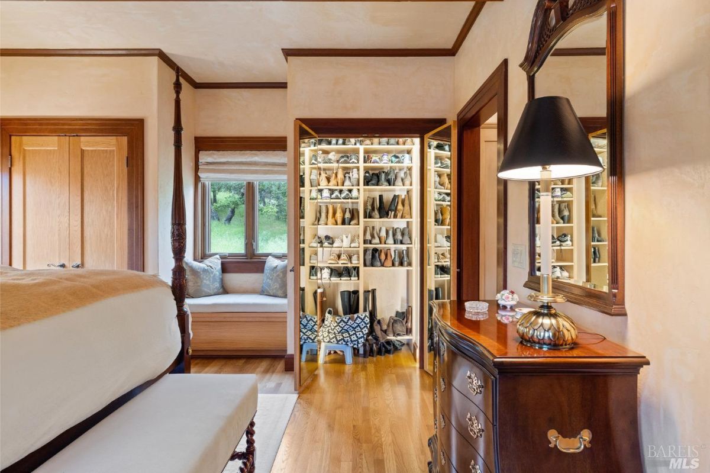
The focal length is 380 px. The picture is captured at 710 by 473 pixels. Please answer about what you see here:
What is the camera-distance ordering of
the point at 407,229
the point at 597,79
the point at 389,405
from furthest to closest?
the point at 407,229 → the point at 389,405 → the point at 597,79

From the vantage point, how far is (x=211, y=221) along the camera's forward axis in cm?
422

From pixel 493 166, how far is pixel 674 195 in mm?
2747

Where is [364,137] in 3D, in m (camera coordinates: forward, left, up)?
(3.27, -0.08, 0.86)

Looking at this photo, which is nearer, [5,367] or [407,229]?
[5,367]

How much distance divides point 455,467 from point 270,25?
2.99 m

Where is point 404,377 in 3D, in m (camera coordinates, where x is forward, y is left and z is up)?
(3.14, -0.42, -1.18)

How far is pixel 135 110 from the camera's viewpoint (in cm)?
327

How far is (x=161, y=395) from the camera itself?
149cm

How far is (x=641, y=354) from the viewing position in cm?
106

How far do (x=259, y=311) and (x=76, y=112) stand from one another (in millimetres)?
2360

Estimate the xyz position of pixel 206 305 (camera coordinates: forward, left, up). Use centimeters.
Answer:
(358, 142, -66)

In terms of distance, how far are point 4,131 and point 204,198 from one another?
5.66 feet

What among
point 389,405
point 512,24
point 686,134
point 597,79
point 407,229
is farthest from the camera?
point 407,229

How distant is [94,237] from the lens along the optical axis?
327 centimetres

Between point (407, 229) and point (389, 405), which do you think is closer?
point (389, 405)

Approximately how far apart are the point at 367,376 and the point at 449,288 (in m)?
1.02

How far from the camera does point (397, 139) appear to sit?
12.9ft

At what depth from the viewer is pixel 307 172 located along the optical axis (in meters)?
3.36

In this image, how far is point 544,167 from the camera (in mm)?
1217

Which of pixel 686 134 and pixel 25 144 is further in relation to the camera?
pixel 25 144

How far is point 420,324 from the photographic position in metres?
3.31

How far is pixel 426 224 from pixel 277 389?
1821 mm
